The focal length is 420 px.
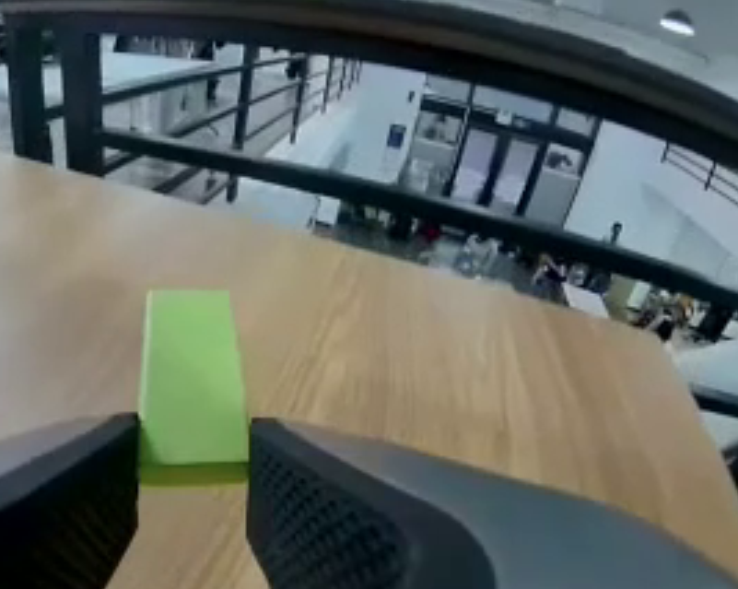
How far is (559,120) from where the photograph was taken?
284.62 inches

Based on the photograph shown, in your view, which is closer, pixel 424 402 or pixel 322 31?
pixel 424 402

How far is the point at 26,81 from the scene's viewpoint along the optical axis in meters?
0.508

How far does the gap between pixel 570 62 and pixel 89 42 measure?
2.219 ft

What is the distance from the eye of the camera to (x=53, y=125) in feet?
2.158

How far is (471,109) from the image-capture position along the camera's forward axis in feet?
22.886

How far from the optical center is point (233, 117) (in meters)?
1.809

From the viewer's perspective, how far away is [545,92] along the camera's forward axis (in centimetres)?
48.1

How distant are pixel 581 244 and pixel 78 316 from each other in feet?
2.018

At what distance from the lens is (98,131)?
556mm

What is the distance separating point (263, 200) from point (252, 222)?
1.891 metres

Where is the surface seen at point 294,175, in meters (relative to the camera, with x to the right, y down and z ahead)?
(-0.099, -0.166, 0.570)

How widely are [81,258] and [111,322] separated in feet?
0.321

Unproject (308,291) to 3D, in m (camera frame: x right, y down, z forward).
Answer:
(-0.054, -0.002, 0.388)

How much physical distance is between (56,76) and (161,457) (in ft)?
4.683

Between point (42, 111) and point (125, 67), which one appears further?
point (125, 67)

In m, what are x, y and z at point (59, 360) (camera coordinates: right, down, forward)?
(-0.202, 0.054, 0.230)

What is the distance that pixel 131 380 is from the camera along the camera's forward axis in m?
0.245

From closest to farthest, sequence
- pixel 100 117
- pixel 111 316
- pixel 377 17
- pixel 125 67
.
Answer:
1. pixel 111 316
2. pixel 377 17
3. pixel 100 117
4. pixel 125 67

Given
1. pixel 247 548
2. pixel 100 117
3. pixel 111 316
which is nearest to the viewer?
pixel 247 548

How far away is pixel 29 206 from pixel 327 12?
0.427 metres

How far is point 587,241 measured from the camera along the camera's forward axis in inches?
23.54

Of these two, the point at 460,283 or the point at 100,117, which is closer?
the point at 460,283
